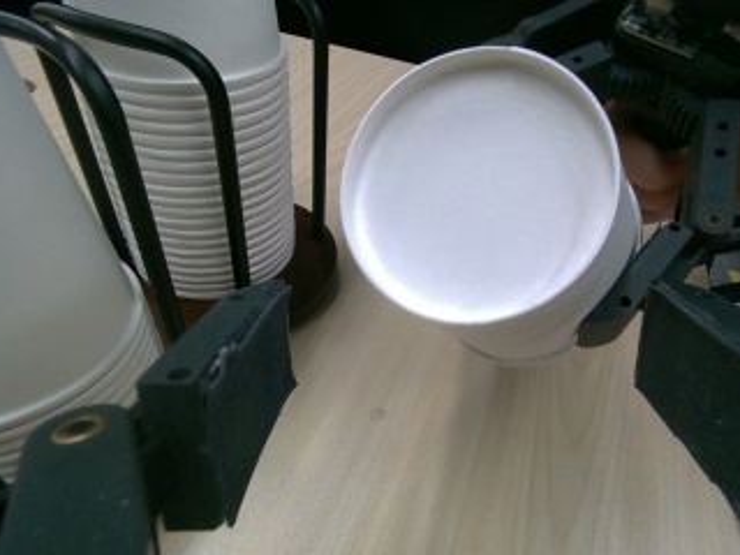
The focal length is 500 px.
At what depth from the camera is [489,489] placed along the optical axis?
0.607ft

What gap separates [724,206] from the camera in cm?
13.0

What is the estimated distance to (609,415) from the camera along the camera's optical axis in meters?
0.212

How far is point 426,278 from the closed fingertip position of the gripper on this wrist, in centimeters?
1.9

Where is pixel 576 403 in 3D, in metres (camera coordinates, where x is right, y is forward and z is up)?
(0.092, 0.216, -0.056)

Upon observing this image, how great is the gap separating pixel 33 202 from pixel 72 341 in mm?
39

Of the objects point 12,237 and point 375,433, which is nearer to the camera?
point 12,237

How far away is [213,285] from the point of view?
8.96 inches

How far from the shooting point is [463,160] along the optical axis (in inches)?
3.73

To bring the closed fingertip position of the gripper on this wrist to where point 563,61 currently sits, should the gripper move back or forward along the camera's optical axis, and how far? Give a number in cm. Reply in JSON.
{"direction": "forward", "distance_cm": 5.2}

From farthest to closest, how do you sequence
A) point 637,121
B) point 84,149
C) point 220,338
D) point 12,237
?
point 84,149
point 637,121
point 12,237
point 220,338

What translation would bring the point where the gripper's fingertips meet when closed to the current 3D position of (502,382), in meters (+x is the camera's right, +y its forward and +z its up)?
(0.040, 0.111, -0.041)

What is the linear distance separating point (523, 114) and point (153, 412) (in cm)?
7.7

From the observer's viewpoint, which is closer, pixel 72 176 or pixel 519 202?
pixel 519 202

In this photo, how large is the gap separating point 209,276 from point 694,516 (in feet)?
0.717

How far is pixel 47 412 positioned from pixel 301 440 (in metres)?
0.085

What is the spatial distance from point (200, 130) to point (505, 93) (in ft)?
0.403

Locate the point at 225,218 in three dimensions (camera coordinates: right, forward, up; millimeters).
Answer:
(-53, 189, 22)

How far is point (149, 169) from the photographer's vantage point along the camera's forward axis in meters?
0.189

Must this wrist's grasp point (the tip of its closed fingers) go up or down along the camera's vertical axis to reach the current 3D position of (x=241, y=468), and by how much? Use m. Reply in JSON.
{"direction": "down", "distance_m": 0.023}

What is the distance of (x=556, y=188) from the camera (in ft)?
0.284

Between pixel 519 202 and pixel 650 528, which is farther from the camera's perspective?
pixel 650 528

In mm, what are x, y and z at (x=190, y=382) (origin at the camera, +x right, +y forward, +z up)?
(-23, 67, -14)

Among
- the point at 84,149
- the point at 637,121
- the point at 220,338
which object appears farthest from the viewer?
the point at 84,149

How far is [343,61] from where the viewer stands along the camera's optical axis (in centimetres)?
50.5

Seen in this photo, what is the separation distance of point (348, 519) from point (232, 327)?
122 mm

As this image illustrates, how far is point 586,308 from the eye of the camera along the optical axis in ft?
0.360
